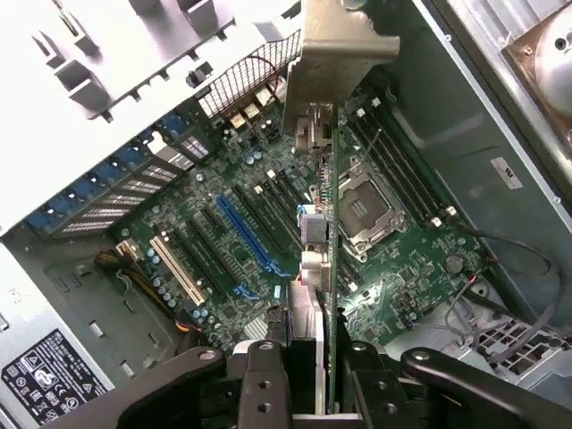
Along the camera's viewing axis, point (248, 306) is 15.2 inches out.
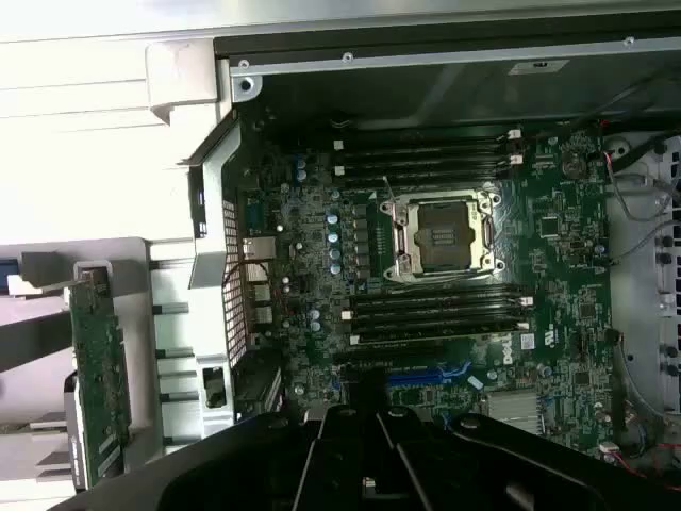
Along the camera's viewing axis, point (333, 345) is 14.0 inches out.
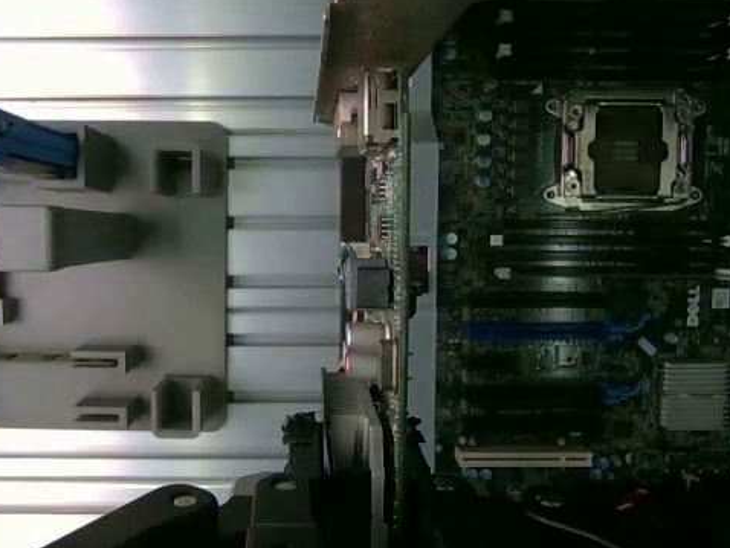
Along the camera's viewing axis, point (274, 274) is 15.9 inches out.
